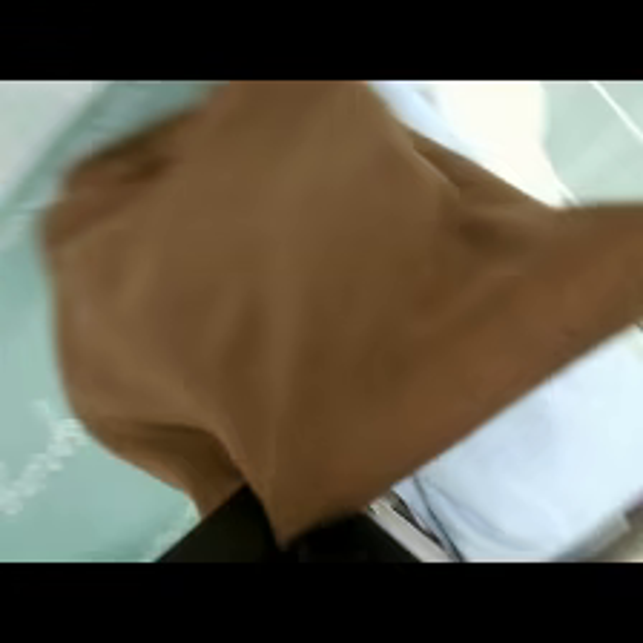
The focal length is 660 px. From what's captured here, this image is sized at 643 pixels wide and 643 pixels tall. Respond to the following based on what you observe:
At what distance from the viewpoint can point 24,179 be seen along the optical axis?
1.483 ft

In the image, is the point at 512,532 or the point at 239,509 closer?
the point at 239,509

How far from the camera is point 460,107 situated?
424 mm

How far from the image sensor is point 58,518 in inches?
20.53

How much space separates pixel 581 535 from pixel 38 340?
0.433 m

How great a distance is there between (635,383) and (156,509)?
36.8 centimetres

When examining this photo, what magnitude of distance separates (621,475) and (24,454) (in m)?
0.451

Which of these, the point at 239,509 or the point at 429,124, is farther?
the point at 429,124

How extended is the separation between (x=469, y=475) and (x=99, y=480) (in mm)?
283

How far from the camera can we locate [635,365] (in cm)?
46.8

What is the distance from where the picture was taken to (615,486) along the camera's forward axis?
0.494 meters

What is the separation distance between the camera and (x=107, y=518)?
0.520 meters

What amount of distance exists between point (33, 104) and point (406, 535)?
0.410m

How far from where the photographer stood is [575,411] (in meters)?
0.481

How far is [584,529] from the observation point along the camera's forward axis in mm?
503

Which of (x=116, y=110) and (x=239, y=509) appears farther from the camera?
(x=116, y=110)

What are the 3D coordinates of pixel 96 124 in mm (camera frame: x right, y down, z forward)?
(-122, -155, 438)

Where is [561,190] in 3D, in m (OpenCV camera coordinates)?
(0.187, -0.110, 0.437)

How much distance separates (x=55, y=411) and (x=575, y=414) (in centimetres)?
38.5

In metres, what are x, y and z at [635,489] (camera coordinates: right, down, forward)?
(0.266, 0.099, 0.494)

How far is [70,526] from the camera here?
52.3 centimetres
